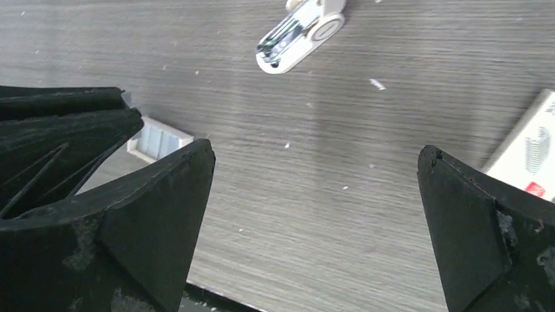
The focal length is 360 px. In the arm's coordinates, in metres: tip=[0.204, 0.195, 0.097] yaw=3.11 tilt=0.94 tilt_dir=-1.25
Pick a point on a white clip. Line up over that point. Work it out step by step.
White clip: at (312, 23)
Where the gripper would land: (375, 137)
Offset right in the picture ≈ -0.031 m
Offset up in the picture ≈ 0.068 m
Picture right, in the arm's axes = (cos(yaw), sin(yaw)) = (cos(3.11), sin(3.11)) = (-1.000, 0.032)
Picture up, in the arm's axes = (-sin(yaw), cos(yaw)) = (-0.032, -1.000)
Move = offset right * picture right + offset up * picture up = -0.031 * (-1.000, 0.032) + 0.068 * (-0.032, -1.000) = (0.029, -0.069) m
New position = tip + move = (0.204, 0.195) + (0.029, -0.069) = (0.233, 0.126) m
Distance to move = sqrt(0.029^2 + (-0.069)^2) = 0.075 m
Lined up before the move (within 0.02 m)? 0.075 >= 0.02, so no
